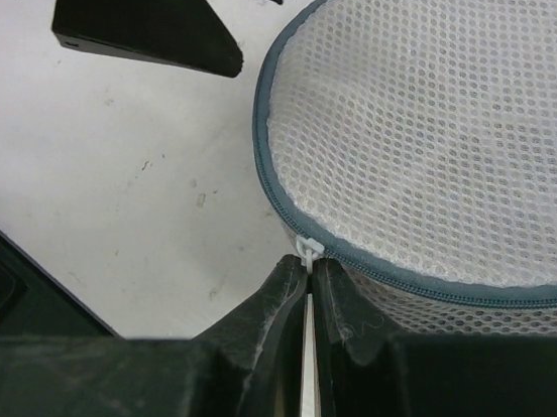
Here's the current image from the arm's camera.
Is the surface at (326,188) nearer to the point the photo was taken from than the surface at (223,108)?
a. No b. Yes
Answer: b. Yes
Is the surface at (149,79) nearer to the point the photo was taken from than the surface at (290,307)?
a. Yes b. No
Answer: b. No
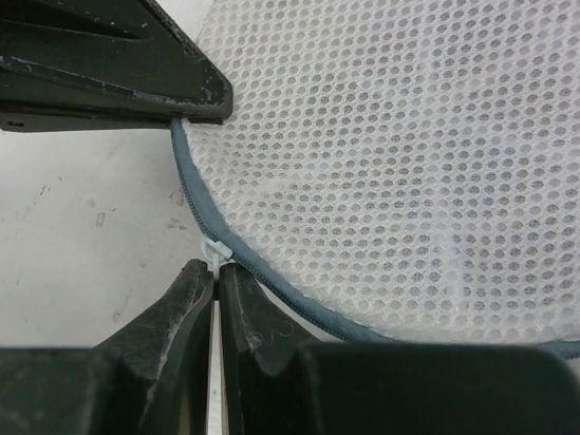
Is the surface at (337,16) nearer to the point the photo was taken from than the surface at (531,158)?
a. No b. Yes
Answer: a. No
Is the surface at (406,158) nearer to the point the photo was taken from than the surface at (197,4)?
a. No b. Yes
Answer: b. Yes
